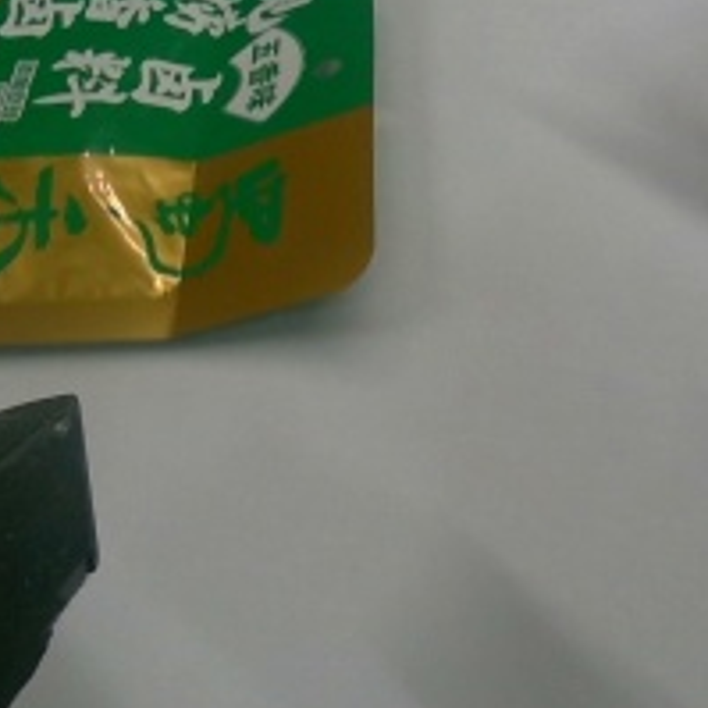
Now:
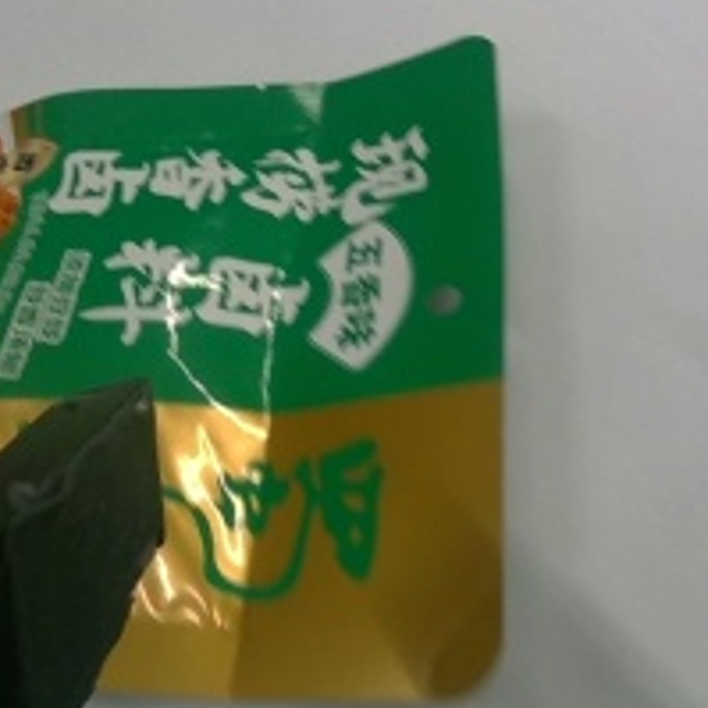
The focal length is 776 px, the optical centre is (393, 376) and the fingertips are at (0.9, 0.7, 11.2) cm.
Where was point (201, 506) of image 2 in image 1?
[142, 221]
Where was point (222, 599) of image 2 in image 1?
[161, 278]
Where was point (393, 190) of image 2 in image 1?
[287, 6]
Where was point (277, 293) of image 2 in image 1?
[197, 84]
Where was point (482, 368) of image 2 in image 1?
[358, 100]
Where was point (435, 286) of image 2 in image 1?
[322, 61]
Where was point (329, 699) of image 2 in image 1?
[247, 320]
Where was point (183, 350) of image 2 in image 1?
[121, 120]
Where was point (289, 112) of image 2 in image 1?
out of view
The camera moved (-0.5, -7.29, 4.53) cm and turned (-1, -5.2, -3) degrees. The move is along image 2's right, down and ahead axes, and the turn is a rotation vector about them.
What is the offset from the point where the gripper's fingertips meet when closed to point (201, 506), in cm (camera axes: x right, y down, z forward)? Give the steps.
Same point in image 1: (142, 221)
Lens distortion: small
With the camera's turn undone = (142, 221) rotated by (1, 5.2, 3) degrees = (226, 200)
Shift in y = 200 - 506 = -306 px
Pixels from centre = 200 - 376 = -176 px
Depth = (focal length * move down - pixels from centre * move ahead) / shift = (776 * (-7.29) - (-176) * 4.53) / (-306) = (-5657.04 - (-797.28)) / (-306) = -4859.76 / (-306) = 15.9 cm
Right of the camera = (x - centre x) * depth / focal length = (201 - 393) * 15.9 / 776 = -3.9 cm
Down from the camera = (y - centre y) * depth / focal length = (506 - 376) * 15.9 / 776 = 2.7 cm
Offset = (right, down, depth) - fingertips = (-3.9, 2.7, 15.9) - (0.9, 0.7, 11.2) = (-4.8, 2.0, 4.7) cm
If I closed now, would that point be between the fingertips? no
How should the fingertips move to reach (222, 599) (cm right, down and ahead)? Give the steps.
Same point in image 1: (161, 278)
Lens distortion: small
With the camera's turn undone = (161, 278) rotated by (1, 5.2, 3) degrees = (241, 257)
Shift in y = 257 - 599 = -342 px
Pixels from centre = 257 - 376 = -119 px
Depth = (focal length * move down - pixels from centre * move ahead) / shift = (776 * (-7.29) - (-119) * 4.53) / (-342) = (-5657.04 - (-539.07)) / (-342) = -5117.97 / (-342) = 15.0 cm
Right of the camera = (x - centre x) * depth / focal length = (222 - 393) * 15.0 / 776 = -3.3 cm
Down from the camera = (y - centre y) * depth / focal length = (599 - 376) * 15.0 / 776 = 4.3 cm
Offset = (right, down, depth) - fingertips = (-3.3, 4.3, 15.0) - (0.9, 0.7, 11.2) = (-4.2, 3.6, 3.8) cm
If I closed now, would that point be between the fingertips? no
